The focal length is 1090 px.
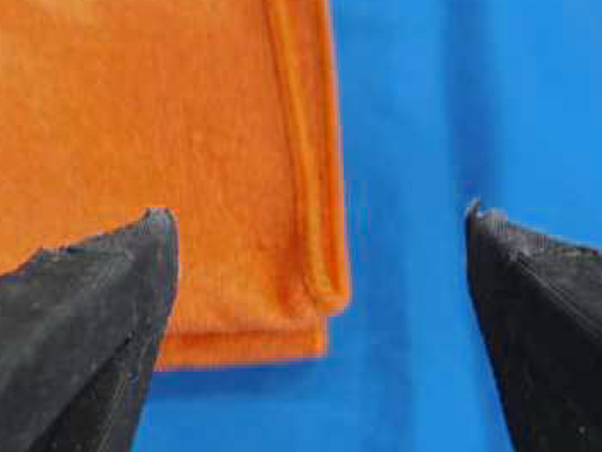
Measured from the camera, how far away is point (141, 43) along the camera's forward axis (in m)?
0.322

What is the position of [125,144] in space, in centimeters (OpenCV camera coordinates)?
(-5.0, -2.3, 30.9)

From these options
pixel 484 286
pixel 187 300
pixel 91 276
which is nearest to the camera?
pixel 91 276

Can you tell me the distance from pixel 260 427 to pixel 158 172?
0.251 ft

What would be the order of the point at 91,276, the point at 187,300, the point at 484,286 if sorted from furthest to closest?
the point at 187,300 > the point at 484,286 > the point at 91,276

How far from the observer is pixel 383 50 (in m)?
0.342

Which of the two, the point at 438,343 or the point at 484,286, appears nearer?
the point at 484,286

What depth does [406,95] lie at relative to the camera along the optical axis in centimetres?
33.7

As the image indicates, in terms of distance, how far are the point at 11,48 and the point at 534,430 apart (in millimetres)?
224

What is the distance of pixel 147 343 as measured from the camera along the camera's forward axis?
0.150 m

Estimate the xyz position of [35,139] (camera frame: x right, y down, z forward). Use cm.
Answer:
(-7.5, -2.4, 30.4)

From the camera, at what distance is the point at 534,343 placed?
0.130 m

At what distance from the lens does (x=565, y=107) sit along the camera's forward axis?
0.339 m

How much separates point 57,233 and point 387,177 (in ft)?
0.325

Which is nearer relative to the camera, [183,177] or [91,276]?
[91,276]

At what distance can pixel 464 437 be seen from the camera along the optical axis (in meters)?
0.301

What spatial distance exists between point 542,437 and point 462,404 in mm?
172

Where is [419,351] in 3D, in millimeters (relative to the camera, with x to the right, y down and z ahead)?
(34, 36, 309)

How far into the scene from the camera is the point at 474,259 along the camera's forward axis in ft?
0.523

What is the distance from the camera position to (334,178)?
1.014 feet

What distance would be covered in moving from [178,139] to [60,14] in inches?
2.11
